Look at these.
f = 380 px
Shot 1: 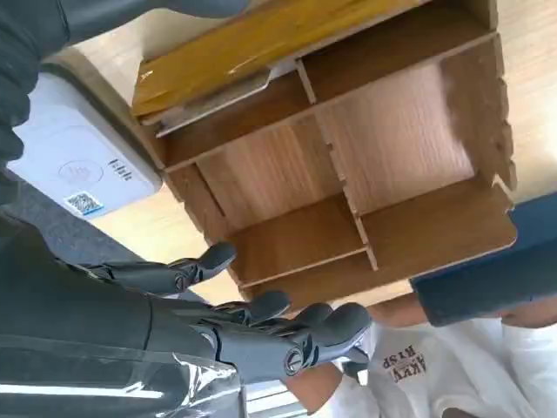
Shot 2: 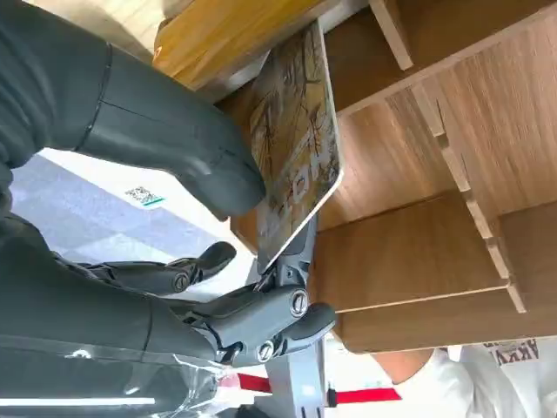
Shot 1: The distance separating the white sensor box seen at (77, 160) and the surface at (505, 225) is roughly 33 cm.
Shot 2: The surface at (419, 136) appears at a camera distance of 20 cm.
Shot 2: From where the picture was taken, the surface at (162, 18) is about 20 cm away.
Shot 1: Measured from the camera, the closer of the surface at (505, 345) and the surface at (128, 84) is the surface at (128, 84).
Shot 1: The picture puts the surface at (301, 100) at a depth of 24 cm.
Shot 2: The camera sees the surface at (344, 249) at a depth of 25 cm.
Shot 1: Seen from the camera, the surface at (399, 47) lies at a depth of 23 cm.
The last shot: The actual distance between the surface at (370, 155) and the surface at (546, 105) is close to 9 cm.
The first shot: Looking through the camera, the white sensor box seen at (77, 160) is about 30 cm away.
